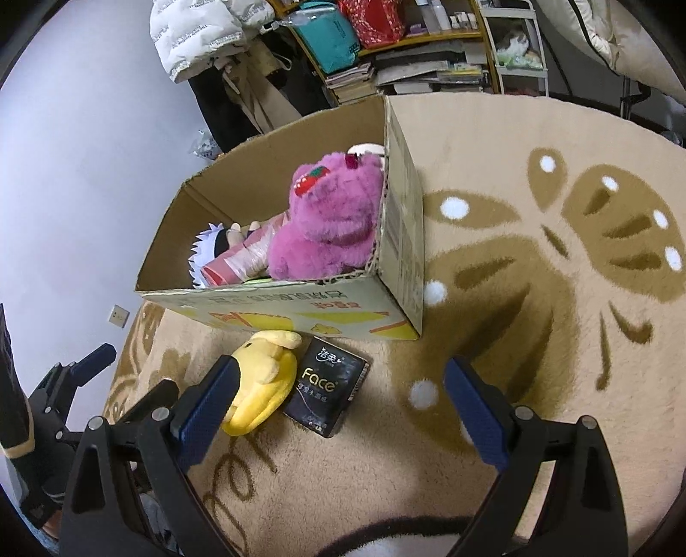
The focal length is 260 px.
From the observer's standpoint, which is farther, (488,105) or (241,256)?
(488,105)

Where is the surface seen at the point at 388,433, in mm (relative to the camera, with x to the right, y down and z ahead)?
(33, 106, 165)

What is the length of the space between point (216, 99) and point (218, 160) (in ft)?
3.122

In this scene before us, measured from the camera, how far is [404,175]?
153mm

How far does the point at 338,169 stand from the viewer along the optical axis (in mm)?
122

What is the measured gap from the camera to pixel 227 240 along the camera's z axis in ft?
0.846

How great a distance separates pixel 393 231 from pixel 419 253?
2.94 inches

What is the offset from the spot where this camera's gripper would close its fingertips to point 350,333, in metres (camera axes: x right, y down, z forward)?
(0.005, -0.001, 0.059)

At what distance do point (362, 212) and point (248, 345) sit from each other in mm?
130

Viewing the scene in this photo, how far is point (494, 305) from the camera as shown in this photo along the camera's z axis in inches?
6.63

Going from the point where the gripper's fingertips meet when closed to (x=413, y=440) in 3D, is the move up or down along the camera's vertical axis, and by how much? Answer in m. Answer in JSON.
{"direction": "down", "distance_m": 0.071}

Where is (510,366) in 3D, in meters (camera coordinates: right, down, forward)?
(0.113, 0.055, 0.146)

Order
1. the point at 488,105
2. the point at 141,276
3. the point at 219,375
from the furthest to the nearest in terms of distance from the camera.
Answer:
the point at 488,105
the point at 141,276
the point at 219,375

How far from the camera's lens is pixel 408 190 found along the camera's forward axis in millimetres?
165

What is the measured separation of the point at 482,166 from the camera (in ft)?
0.745

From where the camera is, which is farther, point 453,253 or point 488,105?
point 488,105

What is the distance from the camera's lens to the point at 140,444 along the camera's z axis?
49 mm

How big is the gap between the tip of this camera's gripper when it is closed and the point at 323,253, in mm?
59

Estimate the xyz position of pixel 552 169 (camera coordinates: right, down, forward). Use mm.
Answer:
(212, -116, 186)

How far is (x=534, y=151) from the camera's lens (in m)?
0.206

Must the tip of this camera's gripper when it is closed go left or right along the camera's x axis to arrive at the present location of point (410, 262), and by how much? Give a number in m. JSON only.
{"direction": "right", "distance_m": 0.039}

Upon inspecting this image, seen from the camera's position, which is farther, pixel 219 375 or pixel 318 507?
pixel 318 507

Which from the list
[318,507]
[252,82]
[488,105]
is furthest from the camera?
[252,82]

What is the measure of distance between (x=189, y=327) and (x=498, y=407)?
0.356 m

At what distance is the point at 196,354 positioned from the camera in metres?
0.284

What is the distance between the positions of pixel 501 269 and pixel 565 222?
0.267 feet

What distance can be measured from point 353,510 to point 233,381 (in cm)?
14.2
